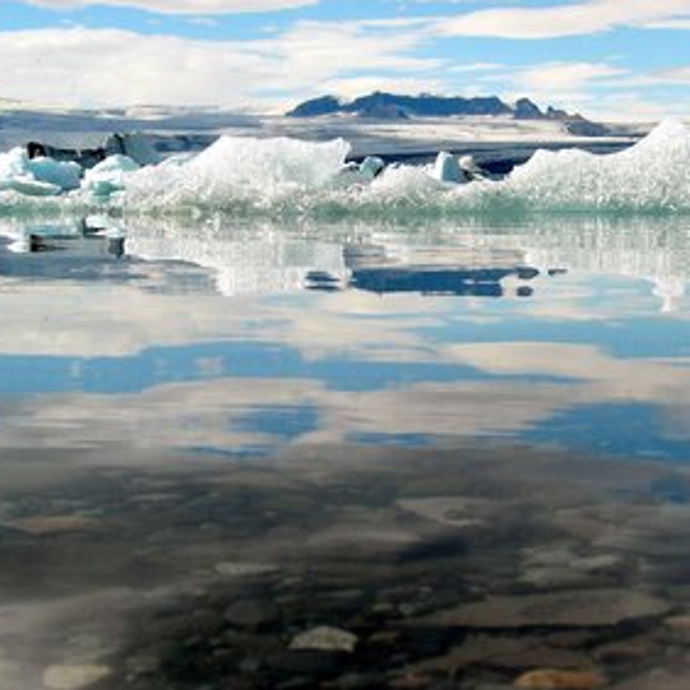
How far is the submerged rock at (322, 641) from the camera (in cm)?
205.9
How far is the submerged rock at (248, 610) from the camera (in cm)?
217.4
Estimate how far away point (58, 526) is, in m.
2.72
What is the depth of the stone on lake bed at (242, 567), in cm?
241.6
